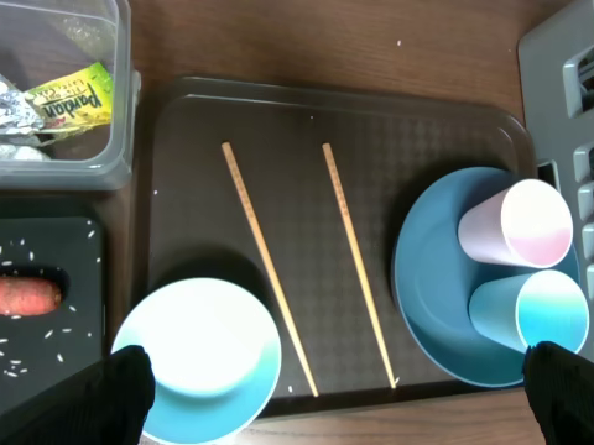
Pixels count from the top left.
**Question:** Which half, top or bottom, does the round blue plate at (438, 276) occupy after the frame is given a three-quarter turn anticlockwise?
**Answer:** Bottom

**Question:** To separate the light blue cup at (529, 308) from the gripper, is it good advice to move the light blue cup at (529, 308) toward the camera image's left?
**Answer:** No

